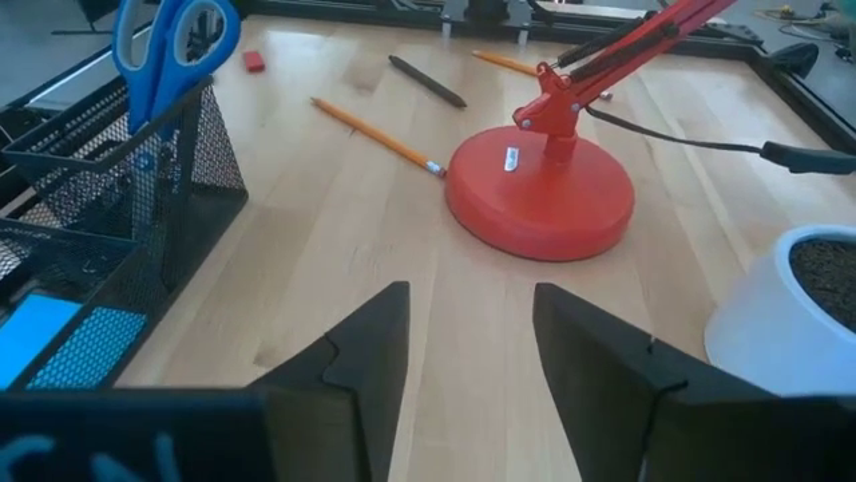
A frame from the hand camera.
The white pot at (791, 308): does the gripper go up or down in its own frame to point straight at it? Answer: down
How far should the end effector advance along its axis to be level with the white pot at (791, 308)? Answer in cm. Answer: about 8.5 centimeters
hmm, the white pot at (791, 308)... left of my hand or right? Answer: right
